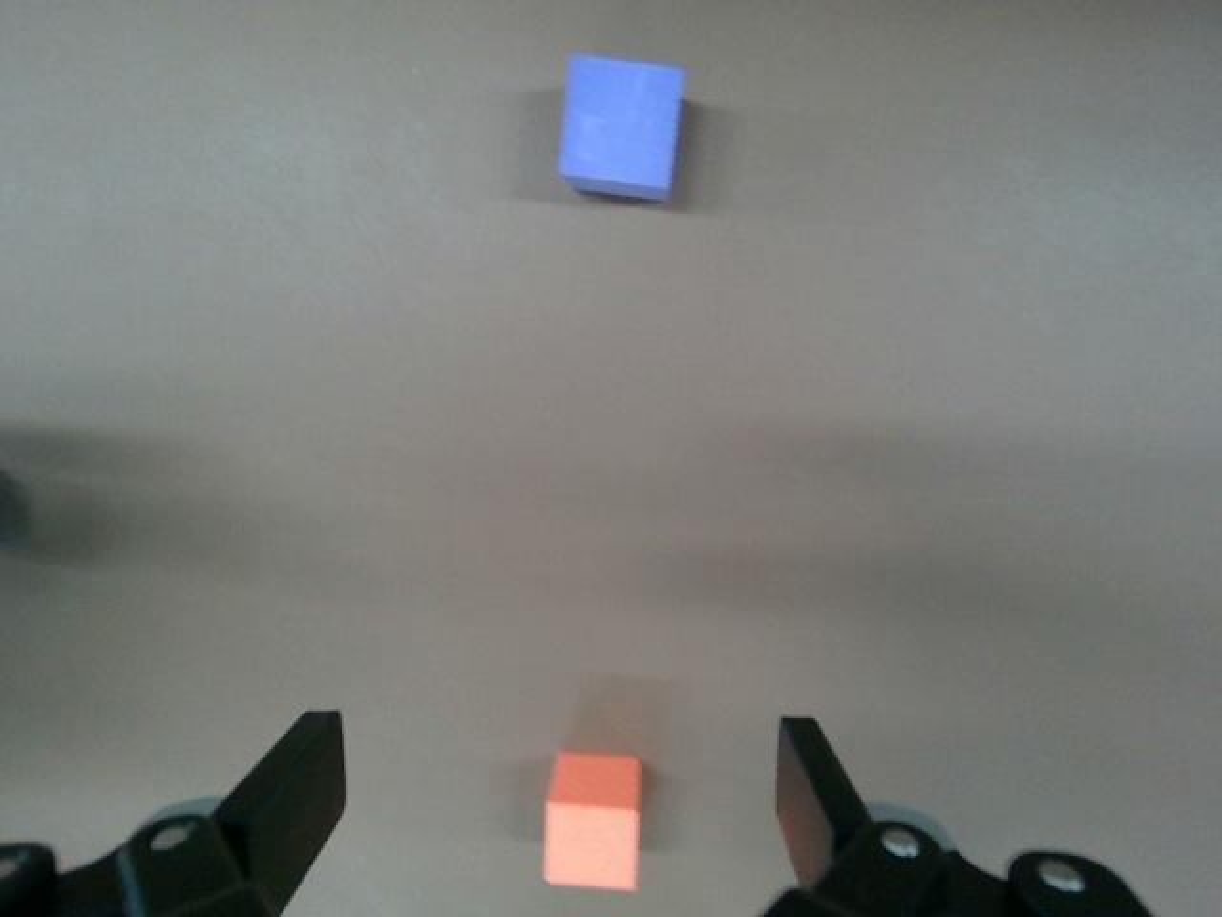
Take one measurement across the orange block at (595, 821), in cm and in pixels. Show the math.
Actual span ≈ 6.5 cm
Edge pixels: (544, 818), (641, 824)
Span in the image = √((641 - 544)² + (824 - 818)²) = 97 px
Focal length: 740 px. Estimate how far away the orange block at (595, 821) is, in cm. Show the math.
Distance = focal length × actual span / span in the image = 740 × 6.5 / 97 = 49.6 cm
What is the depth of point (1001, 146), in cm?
43.7
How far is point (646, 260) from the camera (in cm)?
46.1
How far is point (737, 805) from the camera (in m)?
0.549
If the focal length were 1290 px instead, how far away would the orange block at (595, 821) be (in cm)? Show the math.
Distance = focal length × actual span / span in the image = 1290 × 6.5 / 97 = 86.4 cm
